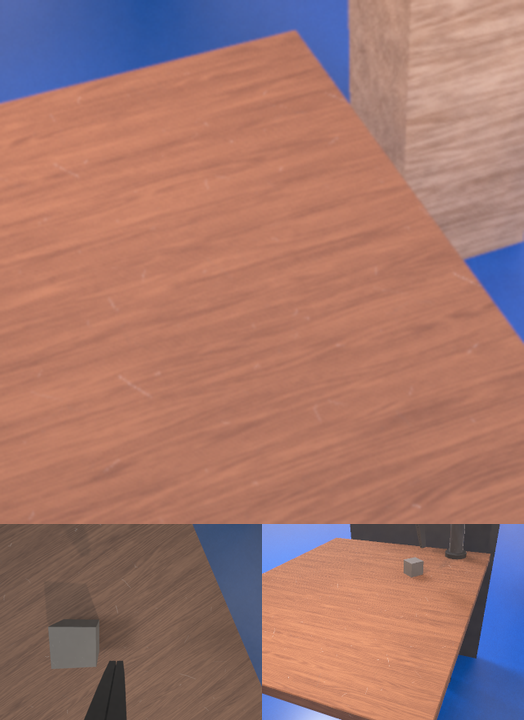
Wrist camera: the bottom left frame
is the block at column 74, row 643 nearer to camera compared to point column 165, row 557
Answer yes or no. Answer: Yes.
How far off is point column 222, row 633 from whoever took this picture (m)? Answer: 0.244
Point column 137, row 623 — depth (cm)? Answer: 21.0
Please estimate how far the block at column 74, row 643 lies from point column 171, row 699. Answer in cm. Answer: 22.4
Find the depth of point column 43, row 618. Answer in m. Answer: 0.183
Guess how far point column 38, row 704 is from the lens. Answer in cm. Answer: 20.6
